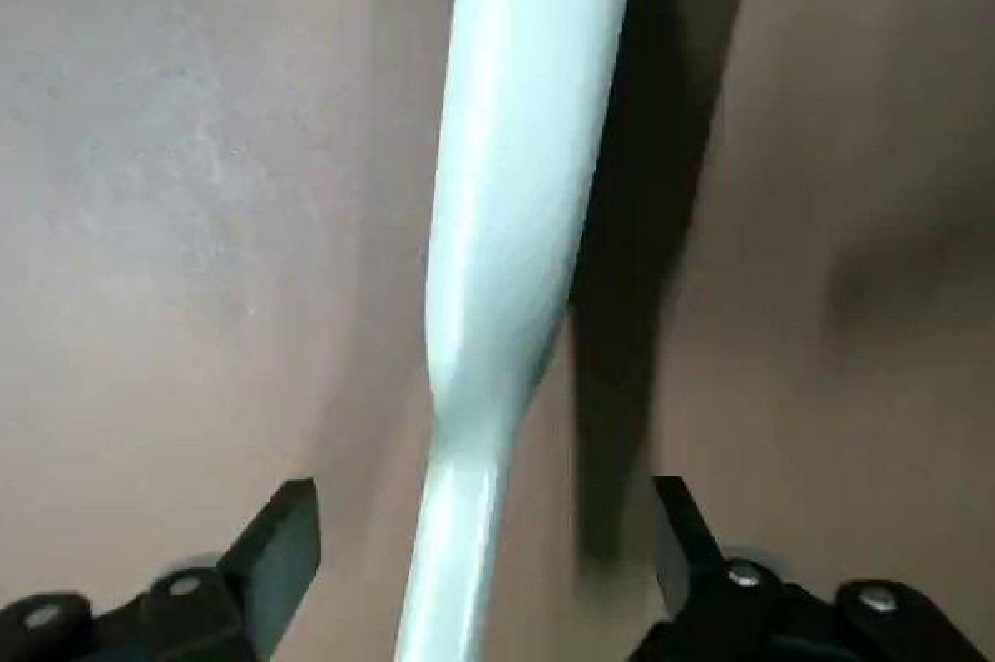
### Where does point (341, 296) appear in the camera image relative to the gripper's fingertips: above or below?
above

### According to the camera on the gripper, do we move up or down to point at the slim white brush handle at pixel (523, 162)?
up

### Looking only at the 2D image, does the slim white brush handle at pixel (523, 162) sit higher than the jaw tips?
yes

